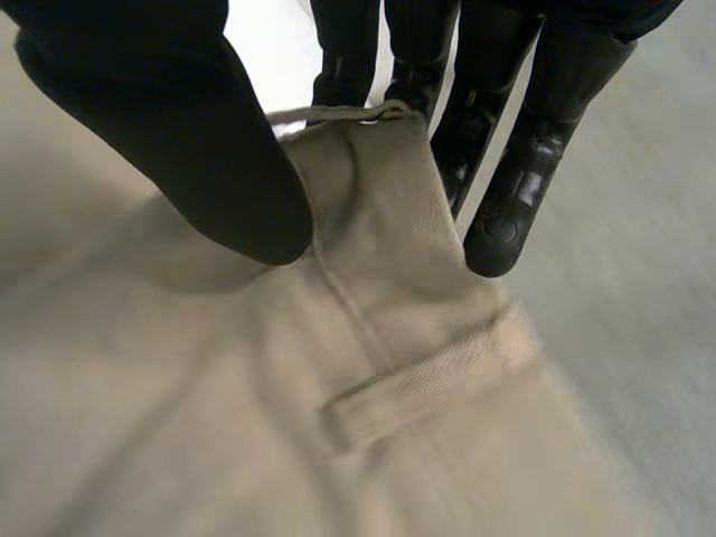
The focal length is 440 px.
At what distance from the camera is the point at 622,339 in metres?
0.580

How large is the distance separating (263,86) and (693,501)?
67.3 centimetres

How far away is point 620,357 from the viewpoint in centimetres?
57.5

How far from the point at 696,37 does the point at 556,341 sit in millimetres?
511

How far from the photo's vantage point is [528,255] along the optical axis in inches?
26.56

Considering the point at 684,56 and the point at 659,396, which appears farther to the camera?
the point at 684,56

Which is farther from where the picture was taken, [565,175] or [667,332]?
[565,175]

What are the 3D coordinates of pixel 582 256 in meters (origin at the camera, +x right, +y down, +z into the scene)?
(0.332, -0.012, 0.638)

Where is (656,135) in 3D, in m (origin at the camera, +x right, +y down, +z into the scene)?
(0.444, -0.190, 0.641)

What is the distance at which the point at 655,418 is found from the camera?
53.6 centimetres

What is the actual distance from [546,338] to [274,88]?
0.492 metres

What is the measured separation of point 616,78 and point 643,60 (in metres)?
0.045

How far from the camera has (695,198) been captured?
23.30 inches

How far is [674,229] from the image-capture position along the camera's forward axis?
592 mm

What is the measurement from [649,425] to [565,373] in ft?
0.358

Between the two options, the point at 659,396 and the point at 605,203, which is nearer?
the point at 659,396

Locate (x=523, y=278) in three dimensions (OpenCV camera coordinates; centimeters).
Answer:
(25.6, 2.0, 66.8)

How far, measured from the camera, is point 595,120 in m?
0.693

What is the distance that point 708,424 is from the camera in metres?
0.511

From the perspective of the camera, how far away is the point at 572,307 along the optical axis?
62.2cm

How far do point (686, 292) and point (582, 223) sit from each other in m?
0.160
